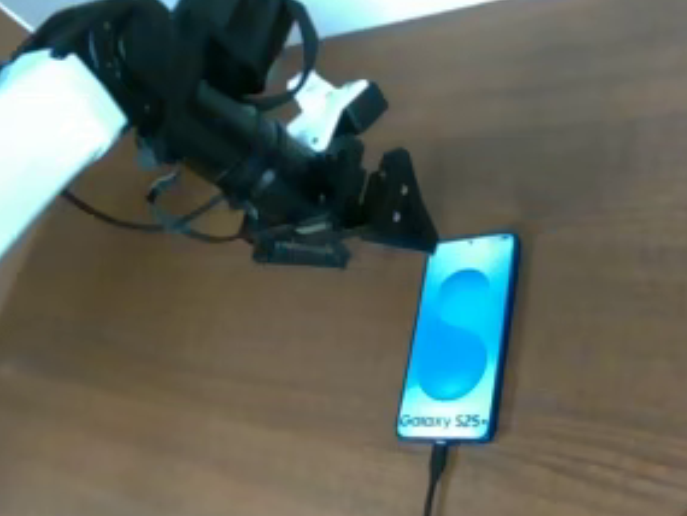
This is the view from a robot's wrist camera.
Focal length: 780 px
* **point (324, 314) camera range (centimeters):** 66.0
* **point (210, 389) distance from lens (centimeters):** 69.8
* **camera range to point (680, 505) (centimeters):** 43.3
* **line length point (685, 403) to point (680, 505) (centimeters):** 5.9
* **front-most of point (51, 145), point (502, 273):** point (51, 145)
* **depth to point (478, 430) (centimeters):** 51.6
